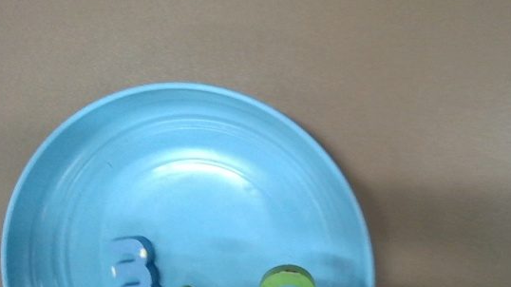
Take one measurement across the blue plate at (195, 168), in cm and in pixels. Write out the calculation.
Real size ≈ 18.8 cm
Edges: (2, 246), (351, 192)
Apparent size = √((351 - 2)² + (246 - 192)²) = 353 px
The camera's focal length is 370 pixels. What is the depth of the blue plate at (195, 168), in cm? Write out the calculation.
Depth = focal length · real size / apparent size = 370 · 18.8 / 353 = 19.7 cm
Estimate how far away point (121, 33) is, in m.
0.21
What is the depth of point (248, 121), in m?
0.19
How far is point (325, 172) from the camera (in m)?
0.18
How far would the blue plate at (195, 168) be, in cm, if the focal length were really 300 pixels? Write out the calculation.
Depth = focal length · real size / apparent size = 300 · 18.8 / 353 = 16.0 cm
